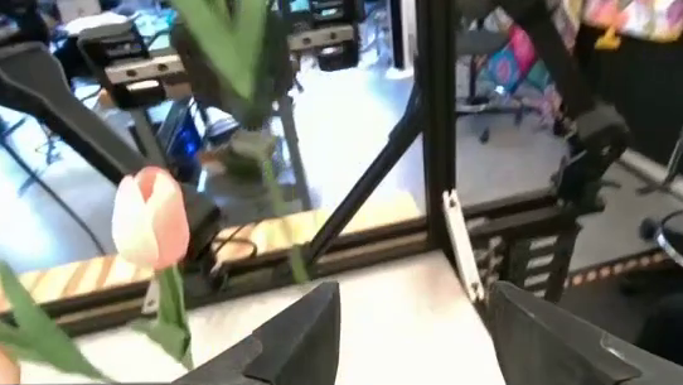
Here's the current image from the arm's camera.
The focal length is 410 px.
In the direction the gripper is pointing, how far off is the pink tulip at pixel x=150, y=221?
2.9 inches
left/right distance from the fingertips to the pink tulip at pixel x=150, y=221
left: 4.4 inches
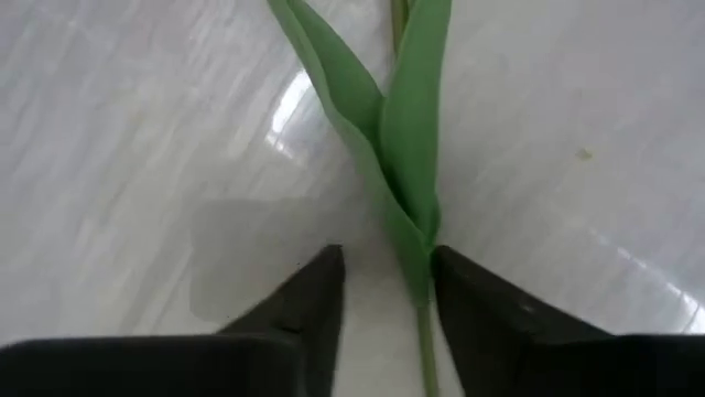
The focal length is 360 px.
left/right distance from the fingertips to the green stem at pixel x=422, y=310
right: 0.4 inches
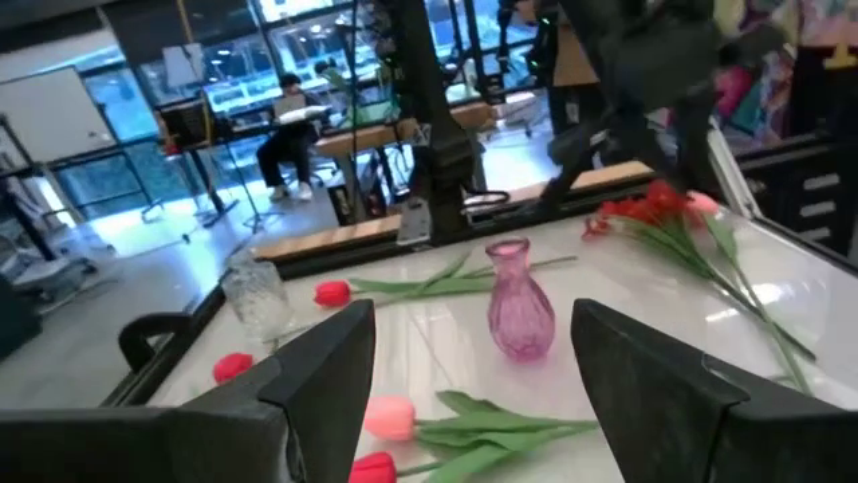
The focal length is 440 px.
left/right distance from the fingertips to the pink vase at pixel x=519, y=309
right: 2.5 inches
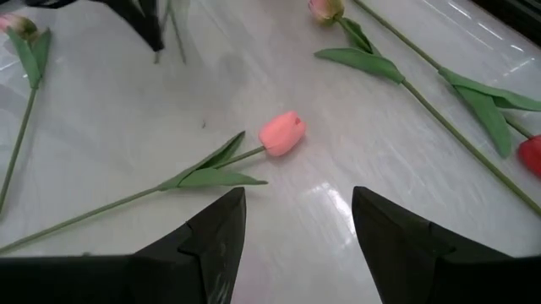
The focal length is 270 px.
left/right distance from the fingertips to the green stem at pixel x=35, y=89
left: 13.4 inches
